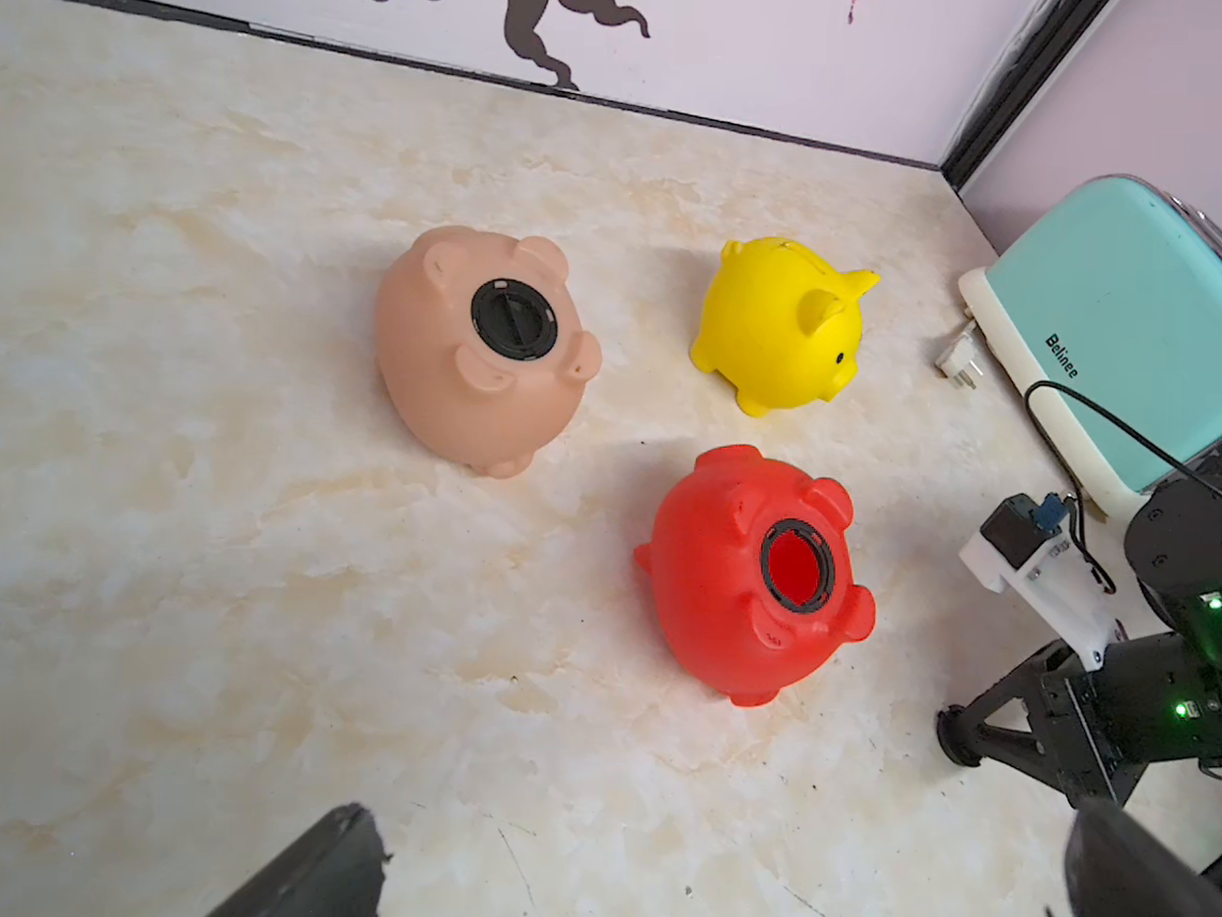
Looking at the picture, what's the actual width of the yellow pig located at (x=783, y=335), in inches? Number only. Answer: 4.3
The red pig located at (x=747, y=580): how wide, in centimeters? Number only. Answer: 11.3
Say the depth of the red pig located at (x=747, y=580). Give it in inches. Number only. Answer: 13.0
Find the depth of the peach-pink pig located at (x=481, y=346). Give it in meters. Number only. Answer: 0.338
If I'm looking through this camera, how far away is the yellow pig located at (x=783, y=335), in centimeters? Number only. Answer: 47.2
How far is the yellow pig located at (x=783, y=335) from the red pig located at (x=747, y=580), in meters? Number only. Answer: 0.191
